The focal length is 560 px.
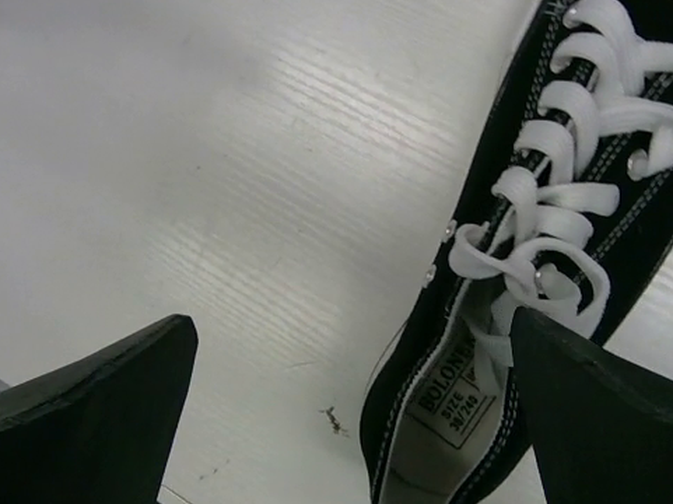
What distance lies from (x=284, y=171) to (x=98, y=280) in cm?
10.6

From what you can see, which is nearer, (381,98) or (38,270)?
(381,98)

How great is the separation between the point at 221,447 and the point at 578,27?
8.95 inches

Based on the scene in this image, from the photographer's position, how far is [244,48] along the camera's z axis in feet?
0.818

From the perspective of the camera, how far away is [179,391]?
0.141m

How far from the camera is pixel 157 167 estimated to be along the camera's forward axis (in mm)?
261

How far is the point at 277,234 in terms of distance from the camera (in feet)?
0.816

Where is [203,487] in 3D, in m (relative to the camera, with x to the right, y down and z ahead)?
(-0.062, 0.110, 0.261)

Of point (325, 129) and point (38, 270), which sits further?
point (38, 270)

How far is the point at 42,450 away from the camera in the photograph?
0.083 meters

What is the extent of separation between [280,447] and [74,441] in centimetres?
17.0

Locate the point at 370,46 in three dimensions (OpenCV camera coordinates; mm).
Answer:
(15, -88, 236)

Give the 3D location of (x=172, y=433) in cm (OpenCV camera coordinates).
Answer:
(-3.9, 4.4, 13.6)

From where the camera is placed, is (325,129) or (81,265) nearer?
(325,129)

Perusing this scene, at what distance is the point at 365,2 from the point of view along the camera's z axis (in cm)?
23.6

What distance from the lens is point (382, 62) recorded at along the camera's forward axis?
0.235 m

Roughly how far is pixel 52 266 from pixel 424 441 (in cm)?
19.9

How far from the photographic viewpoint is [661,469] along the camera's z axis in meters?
0.071

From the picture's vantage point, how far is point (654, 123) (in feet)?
0.568

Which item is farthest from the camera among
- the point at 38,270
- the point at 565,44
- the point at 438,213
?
the point at 38,270

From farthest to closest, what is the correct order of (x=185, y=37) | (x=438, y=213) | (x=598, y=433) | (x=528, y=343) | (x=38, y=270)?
(x=38, y=270)
(x=185, y=37)
(x=438, y=213)
(x=528, y=343)
(x=598, y=433)

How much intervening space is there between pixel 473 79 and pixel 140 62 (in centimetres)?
15.3

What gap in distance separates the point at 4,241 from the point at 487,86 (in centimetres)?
24.1
